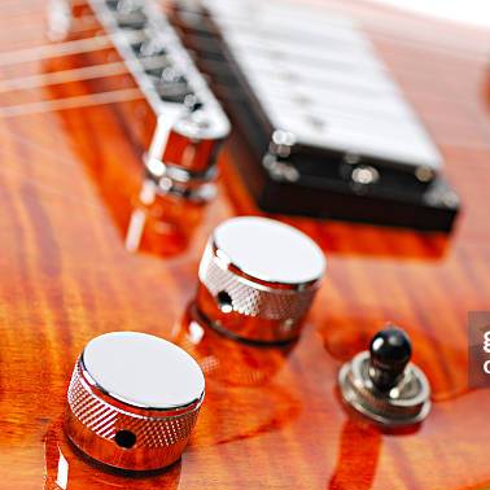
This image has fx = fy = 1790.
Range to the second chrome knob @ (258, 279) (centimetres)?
27 centimetres.
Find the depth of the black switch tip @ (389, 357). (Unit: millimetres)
272 millimetres.
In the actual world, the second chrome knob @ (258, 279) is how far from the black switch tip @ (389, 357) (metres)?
0.02 metres.
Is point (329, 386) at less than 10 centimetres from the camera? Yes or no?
No.
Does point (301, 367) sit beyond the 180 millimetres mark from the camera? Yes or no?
Yes.
